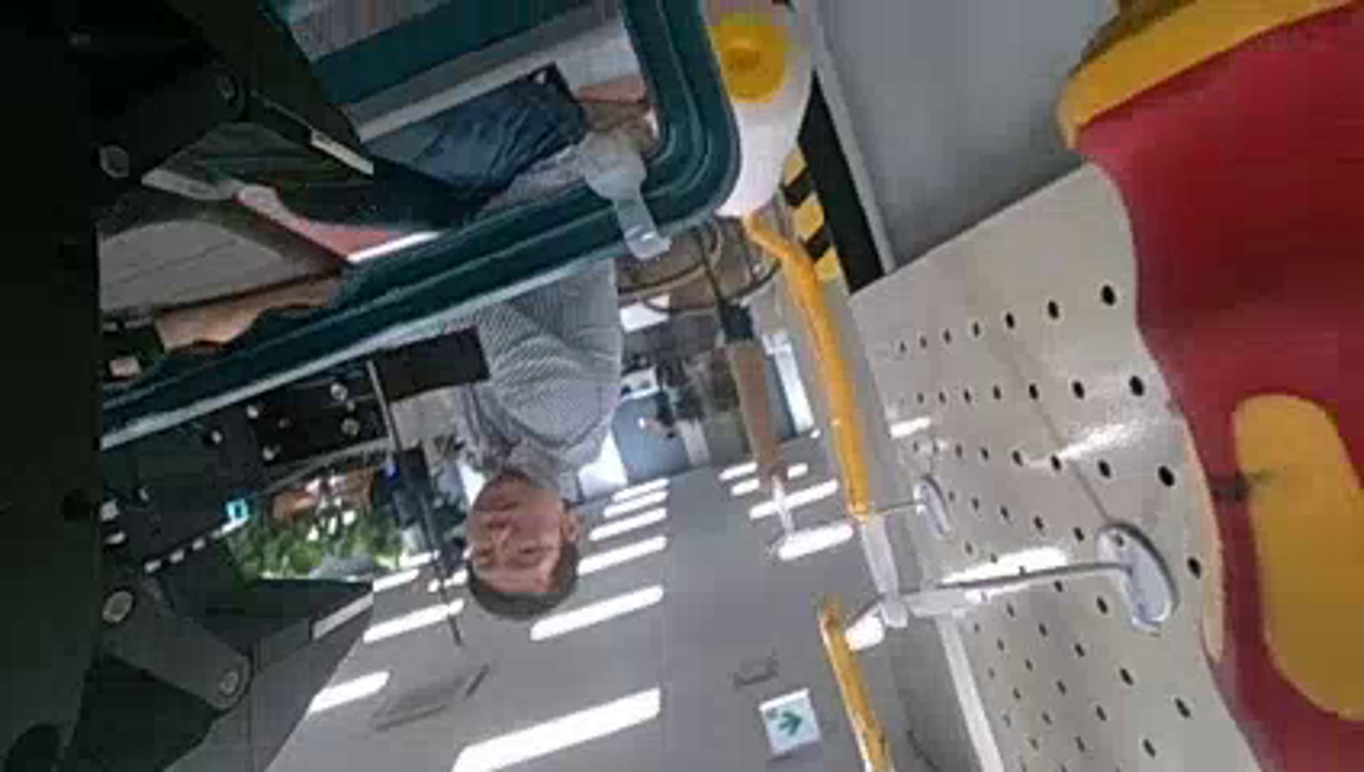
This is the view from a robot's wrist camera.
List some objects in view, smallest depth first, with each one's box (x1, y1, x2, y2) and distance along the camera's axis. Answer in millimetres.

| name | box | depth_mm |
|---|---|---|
| yellow and white object | [711, 0, 814, 219] | 193 |
| yellow metal rail | [746, 216, 872, 524] | 230 |
| white perforated board | [852, 167, 1258, 772] | 279 |
| yellow metal rail | [820, 598, 894, 772] | 387 |

